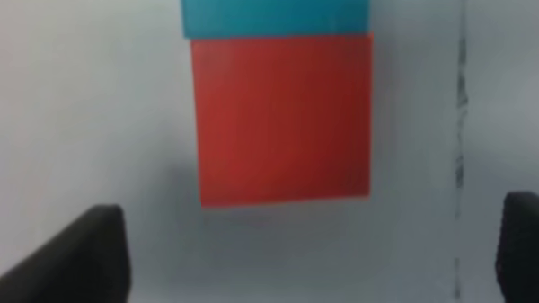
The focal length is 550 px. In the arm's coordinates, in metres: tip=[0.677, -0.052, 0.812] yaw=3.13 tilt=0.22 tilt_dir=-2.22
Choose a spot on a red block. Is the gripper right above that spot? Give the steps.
Red block: at (308, 125)
Where the gripper would land: (292, 203)
Gap right in the picture: about 0.004 m
Gap up in the picture: about 0.019 m
Picture right, in the arm's axes = (cos(yaw), sin(yaw)) = (cos(3.13), sin(3.13)) = (-1.000, 0.012)
Picture up, in the arm's axes = (-sin(yaw), cos(yaw)) = (-0.012, -1.000)
Move = gap right * picture right + gap up * picture up = 0.004 * (-1.000, 0.012) + 0.019 * (-0.012, -1.000) = (-0.004, -0.019) m
Target = tip + move = (0.677, -0.052) + (-0.004, -0.019) = (0.673, -0.071) m
Length of the move = sqrt((-0.004)^2 + (-0.019)^2) = 0.019 m
Lined up (within 0.02 m)? 0.019 < 0.02, so yes
